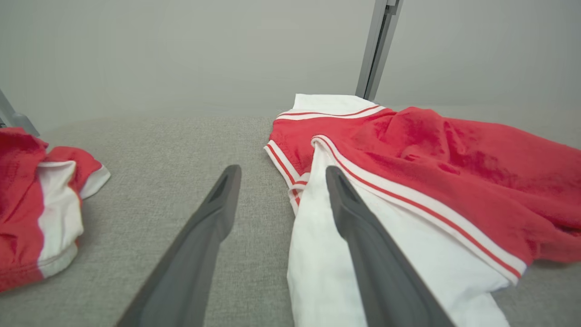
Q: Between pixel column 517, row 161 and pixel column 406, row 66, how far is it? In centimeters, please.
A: 51.3 cm.
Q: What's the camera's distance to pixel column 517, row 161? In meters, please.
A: 0.183 m.
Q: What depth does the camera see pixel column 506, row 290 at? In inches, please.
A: 5.3 in.
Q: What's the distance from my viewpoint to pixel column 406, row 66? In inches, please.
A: 24.0 in.
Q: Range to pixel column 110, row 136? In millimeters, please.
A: 281 mm.
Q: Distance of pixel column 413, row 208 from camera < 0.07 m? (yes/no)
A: No.
